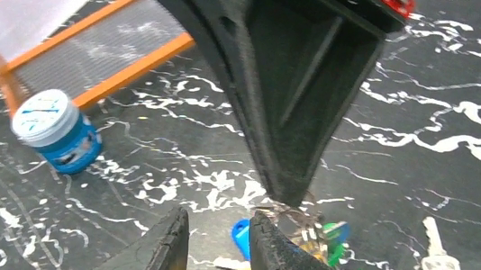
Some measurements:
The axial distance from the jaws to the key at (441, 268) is 4.1 cm.
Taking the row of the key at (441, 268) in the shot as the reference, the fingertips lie above it.
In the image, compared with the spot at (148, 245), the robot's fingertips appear higher.
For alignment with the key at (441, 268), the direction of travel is right.
